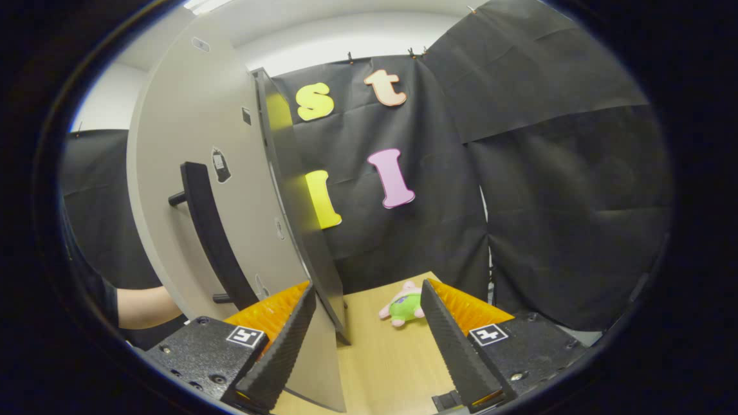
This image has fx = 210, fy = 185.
The distance between the camera and the plush toy at 405,306 comes out to 47.5 centimeters.
Measured from the camera, the surface at 352,170 sits behind the open cabinet door at 202,180 by 69.9 centimeters.
The z-distance from the camera to the surface at 361,294 is 68.7 centimeters.
